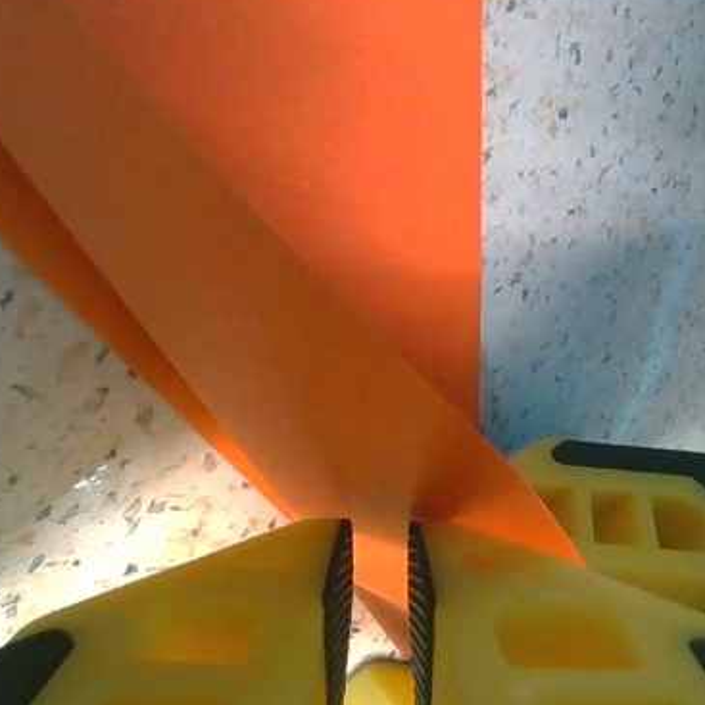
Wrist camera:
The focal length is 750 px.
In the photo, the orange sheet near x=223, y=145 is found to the left of the gripper.
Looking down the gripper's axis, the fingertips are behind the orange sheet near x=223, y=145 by 2 cm.
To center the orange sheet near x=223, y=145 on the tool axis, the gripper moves 2 cm left and 5 cm up.
